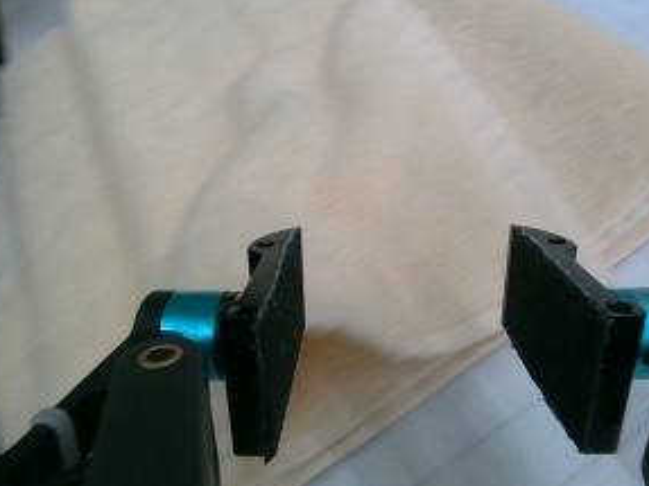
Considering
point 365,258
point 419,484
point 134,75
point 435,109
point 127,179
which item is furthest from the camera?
point 134,75

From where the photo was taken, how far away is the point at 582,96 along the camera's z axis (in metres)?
0.174

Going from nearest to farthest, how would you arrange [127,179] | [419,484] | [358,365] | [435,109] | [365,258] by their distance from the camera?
[419,484], [358,365], [365,258], [435,109], [127,179]

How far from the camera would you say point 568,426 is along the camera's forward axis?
0.075m

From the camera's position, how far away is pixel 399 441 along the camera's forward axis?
139 mm

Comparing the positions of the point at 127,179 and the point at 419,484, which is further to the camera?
the point at 127,179

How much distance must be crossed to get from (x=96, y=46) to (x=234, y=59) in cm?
12.0

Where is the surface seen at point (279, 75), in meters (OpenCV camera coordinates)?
(-0.022, -0.084, 0.250)

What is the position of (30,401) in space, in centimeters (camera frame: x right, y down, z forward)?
(-11.2, 6.0, 19.3)

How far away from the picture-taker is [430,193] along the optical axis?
0.600 feet

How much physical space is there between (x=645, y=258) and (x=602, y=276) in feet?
0.046

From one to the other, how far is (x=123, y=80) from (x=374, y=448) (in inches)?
10.11

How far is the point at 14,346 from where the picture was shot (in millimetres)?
211

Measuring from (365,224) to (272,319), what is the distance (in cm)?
10.8

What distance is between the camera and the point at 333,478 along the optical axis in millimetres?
140

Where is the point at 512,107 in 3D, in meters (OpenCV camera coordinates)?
(0.074, -0.054, 0.190)

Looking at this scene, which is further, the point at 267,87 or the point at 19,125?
the point at 19,125

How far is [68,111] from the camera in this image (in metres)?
0.297

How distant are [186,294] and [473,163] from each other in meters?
0.133

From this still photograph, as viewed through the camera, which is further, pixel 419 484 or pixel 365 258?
pixel 365 258

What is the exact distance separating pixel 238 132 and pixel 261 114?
1.4 centimetres

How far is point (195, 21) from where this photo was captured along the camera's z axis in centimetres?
30.6

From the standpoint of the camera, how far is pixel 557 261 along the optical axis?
8.3 cm
